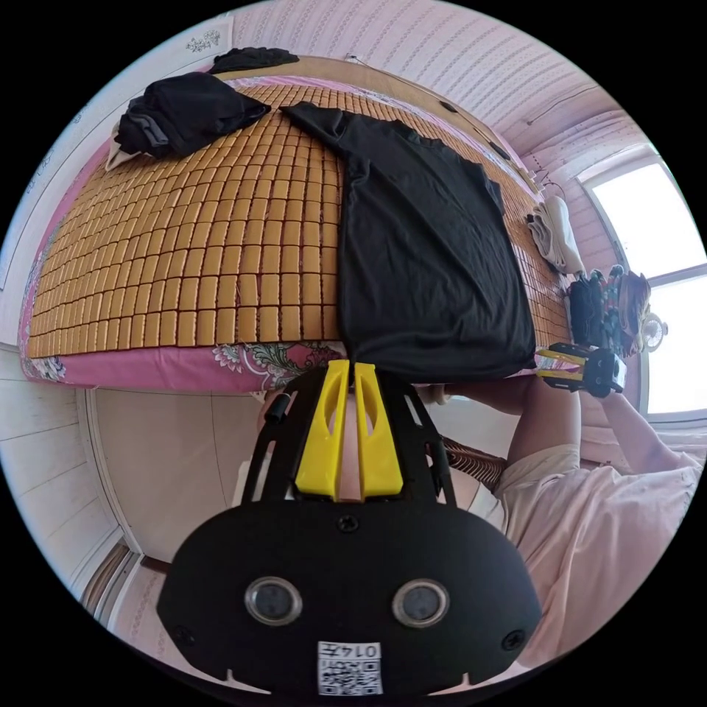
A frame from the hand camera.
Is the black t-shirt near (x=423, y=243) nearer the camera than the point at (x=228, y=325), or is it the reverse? point at (x=228, y=325)
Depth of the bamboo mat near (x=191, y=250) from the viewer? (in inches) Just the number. 7.7
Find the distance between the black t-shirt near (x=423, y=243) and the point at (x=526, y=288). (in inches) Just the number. 15.6
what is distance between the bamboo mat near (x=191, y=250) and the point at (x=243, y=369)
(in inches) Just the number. 6.9
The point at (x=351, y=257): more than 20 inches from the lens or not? No
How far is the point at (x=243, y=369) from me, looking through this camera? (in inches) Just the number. 9.1
